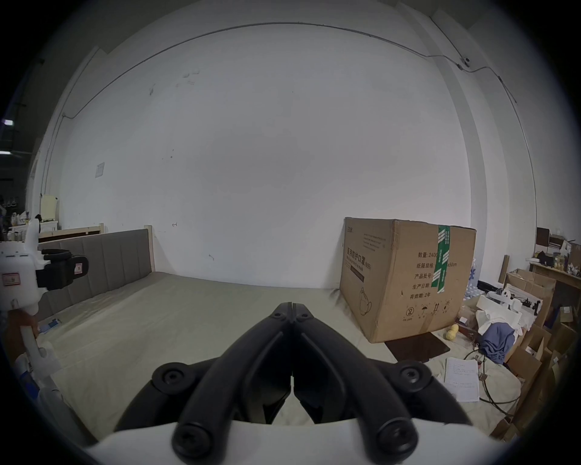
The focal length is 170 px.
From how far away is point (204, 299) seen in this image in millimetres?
841

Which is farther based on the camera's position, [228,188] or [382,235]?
[228,188]

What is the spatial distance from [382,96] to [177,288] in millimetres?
2125

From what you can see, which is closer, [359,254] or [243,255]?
[359,254]

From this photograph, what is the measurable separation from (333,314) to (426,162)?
136.3 cm

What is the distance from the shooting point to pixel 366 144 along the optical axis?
1.062 m

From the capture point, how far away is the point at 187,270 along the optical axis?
1.160m

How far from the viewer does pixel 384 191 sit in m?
1.093

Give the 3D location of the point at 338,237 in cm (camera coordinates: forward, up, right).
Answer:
(113.3, -3.3, 32.7)

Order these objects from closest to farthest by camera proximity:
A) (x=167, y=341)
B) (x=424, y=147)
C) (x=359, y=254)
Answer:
1. (x=167, y=341)
2. (x=359, y=254)
3. (x=424, y=147)

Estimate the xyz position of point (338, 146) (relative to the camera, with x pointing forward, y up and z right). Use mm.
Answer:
(1072, 596, 336)

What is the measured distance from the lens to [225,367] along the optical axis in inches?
1.95

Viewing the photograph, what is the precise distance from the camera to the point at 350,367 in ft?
0.163

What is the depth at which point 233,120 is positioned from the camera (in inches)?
41.67

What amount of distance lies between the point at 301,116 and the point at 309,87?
30.7 cm

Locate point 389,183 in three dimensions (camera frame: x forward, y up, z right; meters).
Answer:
(1.085, 0.362, 0.722)

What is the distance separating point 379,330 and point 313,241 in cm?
70.1

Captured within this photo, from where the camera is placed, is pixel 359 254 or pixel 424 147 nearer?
pixel 359 254

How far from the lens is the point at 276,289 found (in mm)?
1090

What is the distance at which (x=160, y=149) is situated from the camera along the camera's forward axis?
1.070 m

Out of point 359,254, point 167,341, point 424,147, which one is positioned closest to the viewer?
point 167,341

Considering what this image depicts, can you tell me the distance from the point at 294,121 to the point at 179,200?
1.024 metres

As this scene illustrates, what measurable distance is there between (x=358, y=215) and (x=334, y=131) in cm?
61.7
